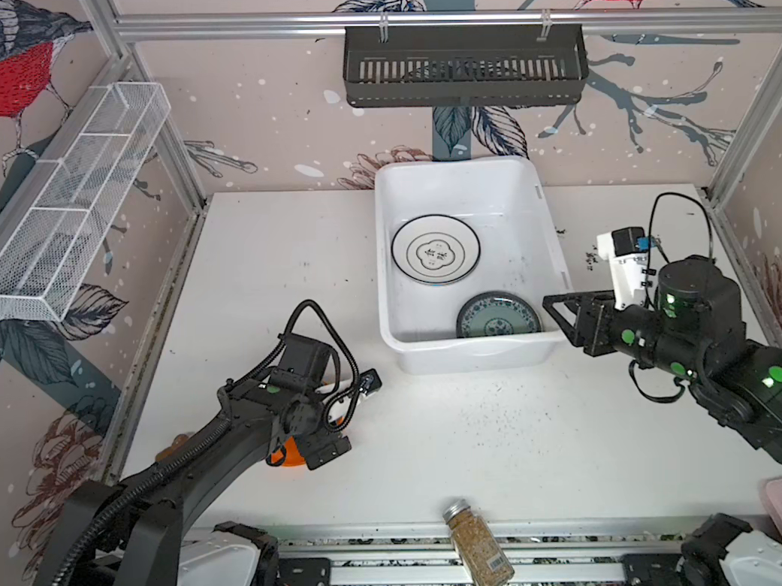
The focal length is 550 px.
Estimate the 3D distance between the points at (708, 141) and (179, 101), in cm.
109.8
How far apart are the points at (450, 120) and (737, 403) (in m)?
0.803
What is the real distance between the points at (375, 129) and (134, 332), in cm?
62.4
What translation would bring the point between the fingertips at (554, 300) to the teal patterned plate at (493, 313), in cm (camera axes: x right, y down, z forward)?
-4.1, 5.7, 31.1
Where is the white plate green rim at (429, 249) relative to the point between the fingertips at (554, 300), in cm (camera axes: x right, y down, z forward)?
-16.2, -6.2, 40.3
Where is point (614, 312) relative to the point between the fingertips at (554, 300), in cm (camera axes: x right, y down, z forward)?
4.8, 0.4, -9.2
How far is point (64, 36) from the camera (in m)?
0.859
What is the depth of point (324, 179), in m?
1.248
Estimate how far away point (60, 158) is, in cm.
78.7
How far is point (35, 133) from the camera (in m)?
0.800
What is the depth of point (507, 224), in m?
1.176
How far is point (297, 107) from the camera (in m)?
1.102
